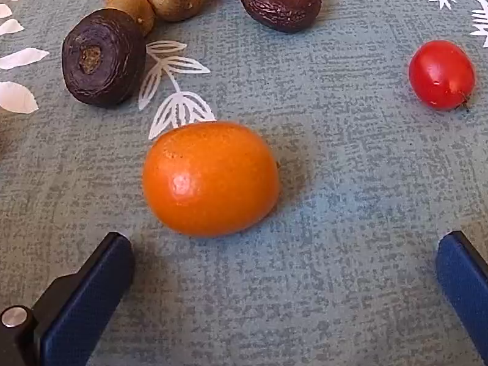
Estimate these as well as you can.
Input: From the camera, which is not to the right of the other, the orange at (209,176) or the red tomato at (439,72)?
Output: The orange
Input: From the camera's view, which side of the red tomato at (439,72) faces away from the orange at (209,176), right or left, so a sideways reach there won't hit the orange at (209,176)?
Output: Right
